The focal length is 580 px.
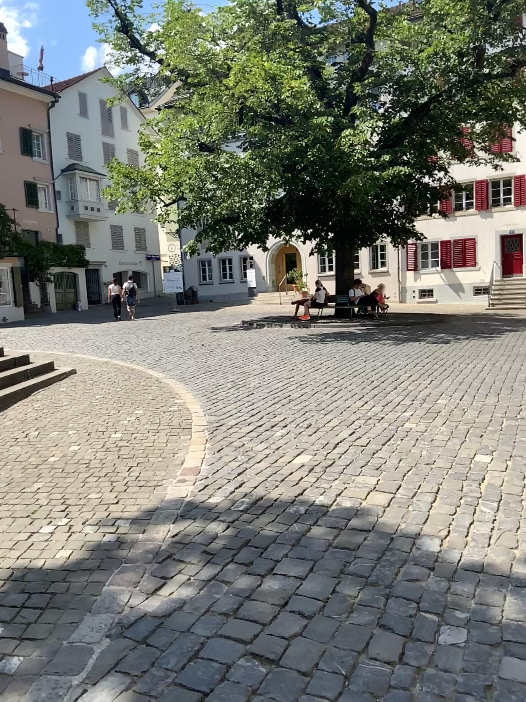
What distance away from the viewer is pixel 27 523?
370 centimetres

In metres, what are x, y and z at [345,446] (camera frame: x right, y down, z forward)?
(0.68, 0.82, 4.87)

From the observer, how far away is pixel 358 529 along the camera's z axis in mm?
3412

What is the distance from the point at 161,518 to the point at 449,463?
2.16 meters

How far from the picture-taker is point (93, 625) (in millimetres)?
2615

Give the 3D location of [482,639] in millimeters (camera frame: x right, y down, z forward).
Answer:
(881, 1171, 2357)

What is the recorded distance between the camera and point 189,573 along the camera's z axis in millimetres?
3014

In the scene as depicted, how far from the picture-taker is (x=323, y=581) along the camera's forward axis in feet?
9.30

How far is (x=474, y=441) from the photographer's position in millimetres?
4789

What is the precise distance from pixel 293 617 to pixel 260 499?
139cm

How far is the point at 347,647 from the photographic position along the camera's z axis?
2338mm

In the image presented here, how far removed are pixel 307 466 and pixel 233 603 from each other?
1.87m

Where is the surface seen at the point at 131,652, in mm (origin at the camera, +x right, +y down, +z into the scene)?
(-547, 1252, 2406)

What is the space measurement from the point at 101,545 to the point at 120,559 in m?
0.23

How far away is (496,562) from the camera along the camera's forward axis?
2.96 meters

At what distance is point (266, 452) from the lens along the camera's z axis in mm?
4832
